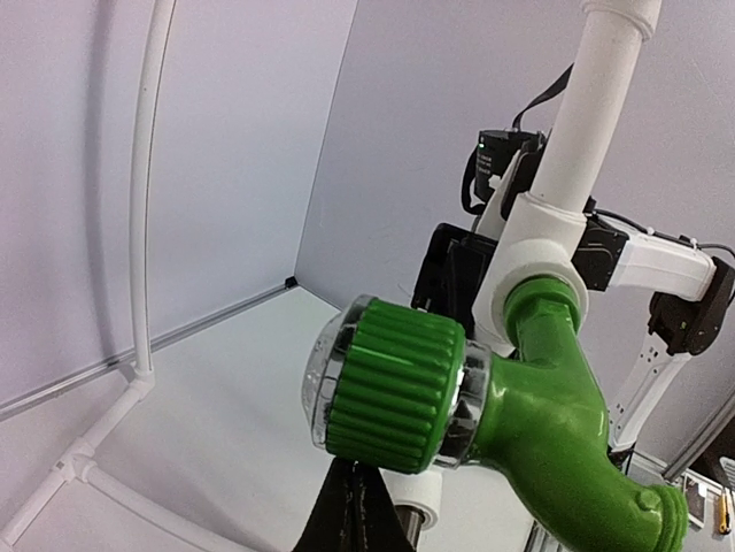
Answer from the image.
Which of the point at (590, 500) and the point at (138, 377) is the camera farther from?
point at (138, 377)
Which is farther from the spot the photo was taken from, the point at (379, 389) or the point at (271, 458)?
point at (271, 458)
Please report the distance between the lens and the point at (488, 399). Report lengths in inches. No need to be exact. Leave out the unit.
3
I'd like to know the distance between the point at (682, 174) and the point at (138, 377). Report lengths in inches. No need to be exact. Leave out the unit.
38
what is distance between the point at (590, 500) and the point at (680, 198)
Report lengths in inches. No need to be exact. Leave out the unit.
27
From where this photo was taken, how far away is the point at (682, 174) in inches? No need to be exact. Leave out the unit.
19
